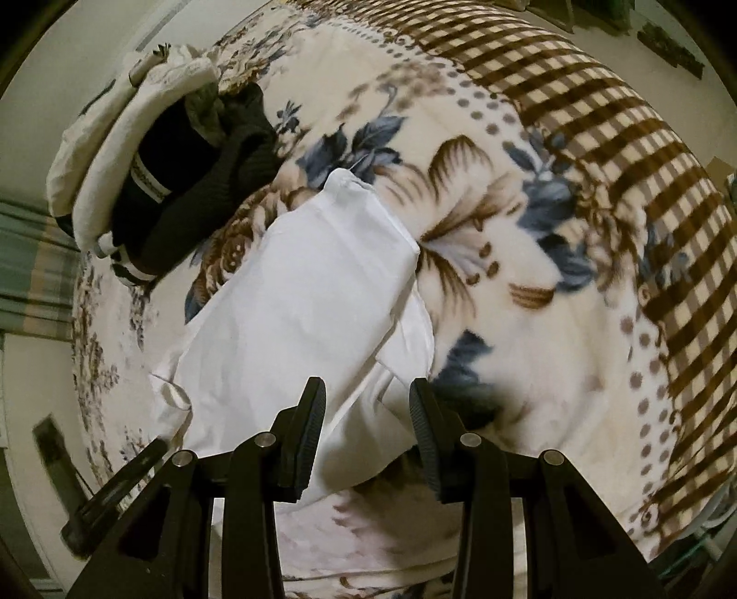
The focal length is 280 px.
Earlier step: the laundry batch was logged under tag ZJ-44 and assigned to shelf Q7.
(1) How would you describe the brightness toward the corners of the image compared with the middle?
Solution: Darker at the corners
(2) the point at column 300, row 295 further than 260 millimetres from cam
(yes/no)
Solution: no
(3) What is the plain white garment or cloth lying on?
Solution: A floral-patterned blanket
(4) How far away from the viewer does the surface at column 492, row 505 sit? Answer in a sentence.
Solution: The surface at column 492, row 505 lies at roughly 49 millimetres from the camera.
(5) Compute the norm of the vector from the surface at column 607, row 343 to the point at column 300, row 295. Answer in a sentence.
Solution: In the real scene, the surface at column 607, row 343 and the point at column 300, row 295 are separated by 207 millimetres, point to point.
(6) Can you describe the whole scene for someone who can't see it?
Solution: A wide-angle view looks down on a cream blanket with brown and blue flowers and a brown checked border. A plain white piece of fabric lies across it, with a pile of dark and cream folded fabric near the upper left. Black gripper fingers reach in from the bottom of the picture.
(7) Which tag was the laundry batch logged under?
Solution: The laundry batch was logged under tag ZJ-44.
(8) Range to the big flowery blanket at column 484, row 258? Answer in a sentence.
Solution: The photo places the big flowery blanket at column 484, row 258 at a depth of 169 millimetres.
